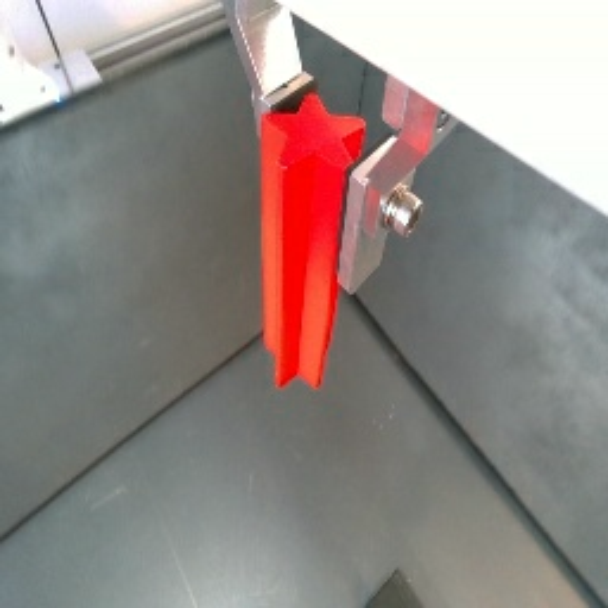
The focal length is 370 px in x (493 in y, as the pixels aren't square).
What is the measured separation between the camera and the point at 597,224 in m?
0.290

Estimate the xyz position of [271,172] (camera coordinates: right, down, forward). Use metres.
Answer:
(-0.009, -0.037, 0.136)

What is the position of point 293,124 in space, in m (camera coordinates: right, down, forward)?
(-0.001, -0.048, 0.131)

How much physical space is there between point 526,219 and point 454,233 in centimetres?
5.9

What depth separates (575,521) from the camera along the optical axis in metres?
0.292

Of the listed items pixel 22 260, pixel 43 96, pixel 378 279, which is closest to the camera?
pixel 22 260

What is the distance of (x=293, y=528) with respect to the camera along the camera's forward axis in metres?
0.313

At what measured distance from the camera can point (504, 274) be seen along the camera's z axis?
32.7cm

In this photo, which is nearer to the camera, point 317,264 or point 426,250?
point 317,264

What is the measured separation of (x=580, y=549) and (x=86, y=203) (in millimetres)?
451

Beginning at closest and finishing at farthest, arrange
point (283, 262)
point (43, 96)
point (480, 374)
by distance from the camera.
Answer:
point (283, 262) → point (480, 374) → point (43, 96)

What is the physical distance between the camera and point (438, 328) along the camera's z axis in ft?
1.176

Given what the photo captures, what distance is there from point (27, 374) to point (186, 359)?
128mm

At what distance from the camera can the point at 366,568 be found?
0.984 ft

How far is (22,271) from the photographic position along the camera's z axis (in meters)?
0.293

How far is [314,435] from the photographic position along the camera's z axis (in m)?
0.350

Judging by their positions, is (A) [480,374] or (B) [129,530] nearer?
(B) [129,530]

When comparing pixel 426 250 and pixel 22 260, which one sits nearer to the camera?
pixel 22 260

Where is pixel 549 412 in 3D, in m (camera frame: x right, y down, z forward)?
(0.209, 0.065, 0.304)

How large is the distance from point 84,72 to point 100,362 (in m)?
0.477

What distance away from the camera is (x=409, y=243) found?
1.242 feet

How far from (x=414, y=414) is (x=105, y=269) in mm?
300

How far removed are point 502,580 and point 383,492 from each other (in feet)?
0.339
